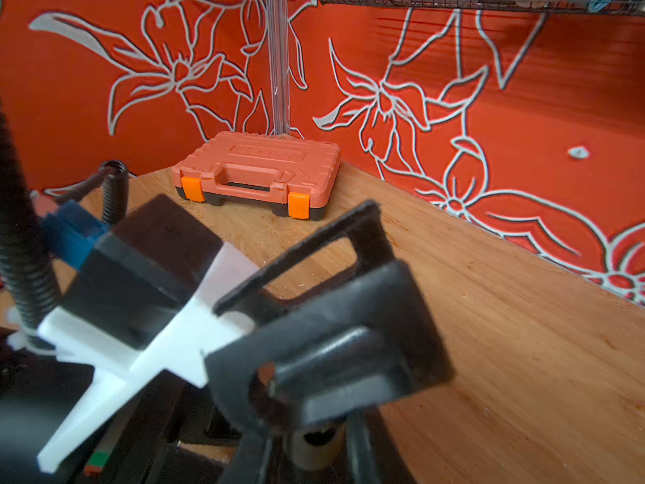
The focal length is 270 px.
<question>Less than 80 centimetres from the camera: is that where the orange tool case @ (x=256, y=176) is? Return a boolean.</question>
<answer>True</answer>
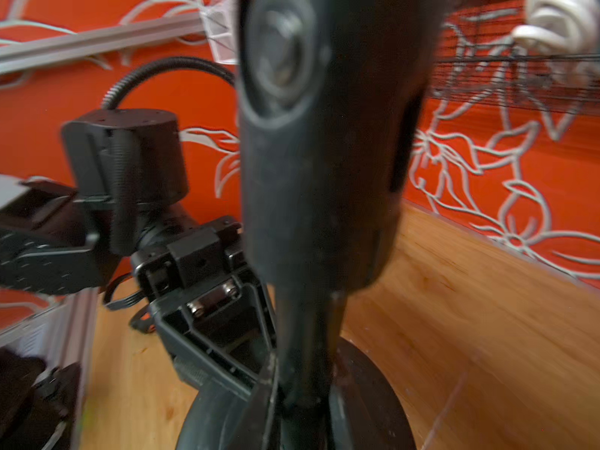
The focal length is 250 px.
<question>Less than 30 centimetres from the camera: is that where the spot at (x=72, y=194) is? Return a boolean.</question>
<answer>True</answer>
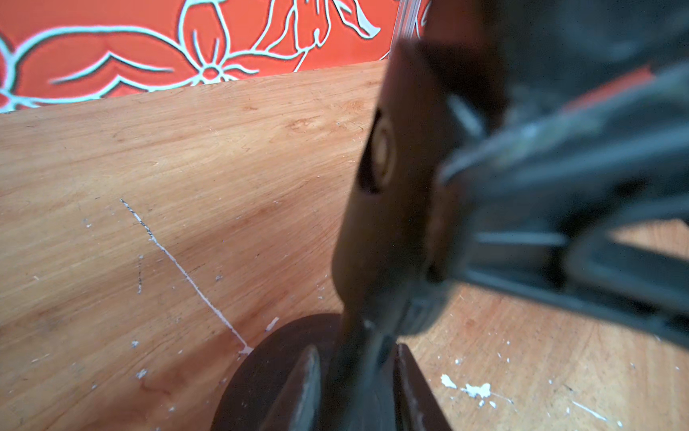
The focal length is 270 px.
<question>Less than 100 centimetres from the camera: is that where the spot at (x=345, y=37) is? Return a boolean.</question>
<answer>True</answer>
